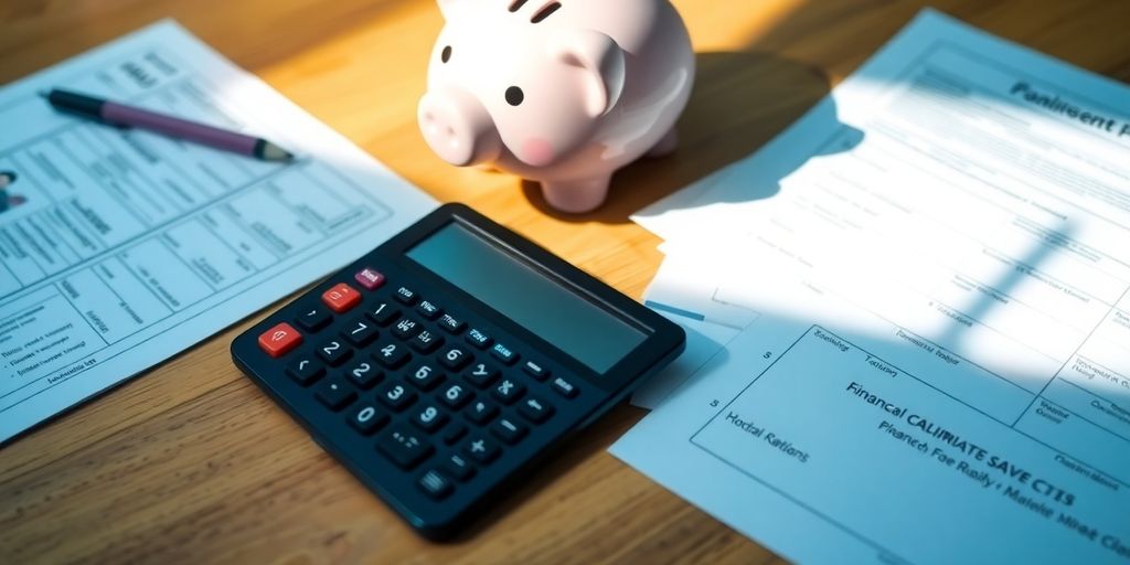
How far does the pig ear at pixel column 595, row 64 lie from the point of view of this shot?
Somewhere near 592mm.
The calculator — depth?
The calculator sits about 580mm away.
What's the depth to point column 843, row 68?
Its depth is about 741mm.
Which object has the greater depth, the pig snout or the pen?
The pen, by depth.
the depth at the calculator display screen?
Roughly 610mm from the viewpoint.
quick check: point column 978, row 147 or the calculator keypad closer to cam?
The calculator keypad, it seems.
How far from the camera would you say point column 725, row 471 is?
Approximately 562mm.
